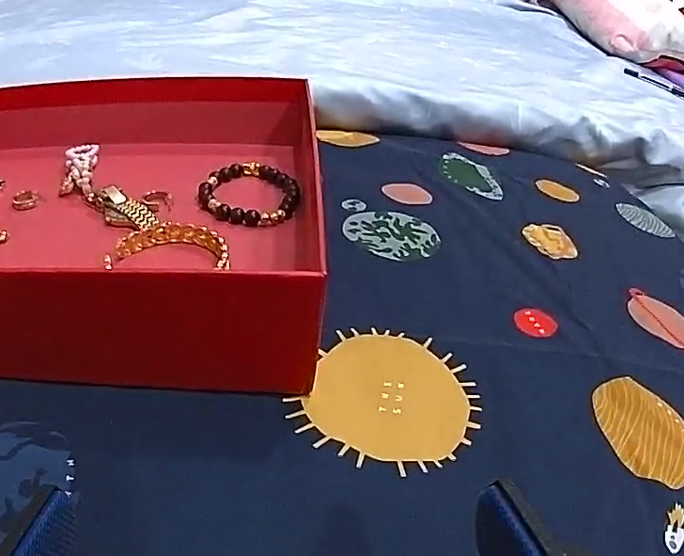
Question: Estimate the distance from the camera to the shallow red box at (48, 325).
[A] 37.1 cm [B] 17.2 cm
Answer: B

Question: How much is the distance from the shallow red box at (48, 325) to the pink plush toy at (641, 7)?
[A] 232.7 cm [B] 511.5 cm [C] 105.9 cm
Answer: C

Question: Compared with the surface at (327, 480), is the pink plush toy at (641, 7) closer to the camera?
[A] No [B] Yes
Answer: A

Question: How far into the scene is the surface at (374, 469), counting from the camera?
[A] 17.7 cm [B] 27.4 cm
Answer: A

Question: What depth does the camera see the light blue pillow at (272, 28) at?
[A] 98.6 cm [B] 58.6 cm
Answer: B

